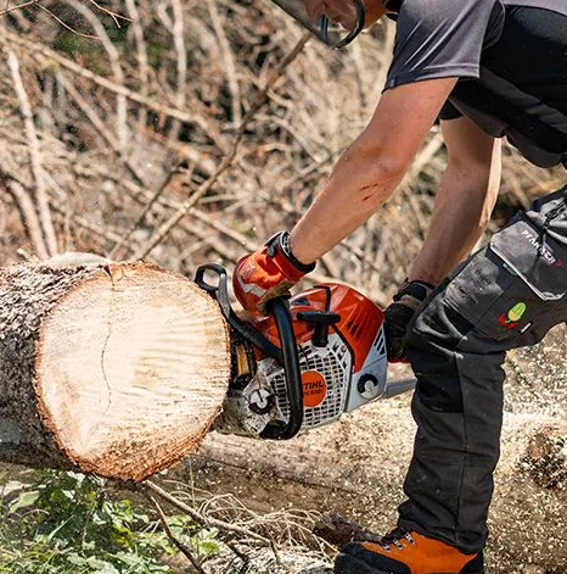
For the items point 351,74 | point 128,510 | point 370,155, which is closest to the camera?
point 370,155

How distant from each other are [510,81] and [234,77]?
3991mm

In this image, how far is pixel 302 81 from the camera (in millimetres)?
7202

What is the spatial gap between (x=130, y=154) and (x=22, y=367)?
3.69m

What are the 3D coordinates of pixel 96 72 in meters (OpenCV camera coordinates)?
(-1.03, -1.19, 7.29)

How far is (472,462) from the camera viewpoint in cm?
328

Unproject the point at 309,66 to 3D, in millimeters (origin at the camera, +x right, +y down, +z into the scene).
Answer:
(144, -1225, 7245)

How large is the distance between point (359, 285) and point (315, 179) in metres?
0.61

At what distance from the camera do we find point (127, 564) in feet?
11.8

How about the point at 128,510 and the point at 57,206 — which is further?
the point at 57,206

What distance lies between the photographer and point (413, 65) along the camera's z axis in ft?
10.2

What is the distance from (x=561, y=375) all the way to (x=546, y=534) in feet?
4.73

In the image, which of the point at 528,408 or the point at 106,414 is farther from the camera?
the point at 528,408

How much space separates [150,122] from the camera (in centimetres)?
750

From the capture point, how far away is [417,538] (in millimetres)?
3314

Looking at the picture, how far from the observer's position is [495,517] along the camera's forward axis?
402 cm

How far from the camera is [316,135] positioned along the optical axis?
22.1 feet

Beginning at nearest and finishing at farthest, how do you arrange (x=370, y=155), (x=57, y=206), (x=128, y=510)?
(x=370, y=155) → (x=128, y=510) → (x=57, y=206)

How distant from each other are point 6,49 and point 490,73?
10.9ft

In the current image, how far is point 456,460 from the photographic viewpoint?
328 centimetres

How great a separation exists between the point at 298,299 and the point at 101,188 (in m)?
3.32

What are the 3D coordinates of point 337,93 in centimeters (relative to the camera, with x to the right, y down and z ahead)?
(30, -108, 725)

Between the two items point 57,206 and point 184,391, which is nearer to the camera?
point 184,391
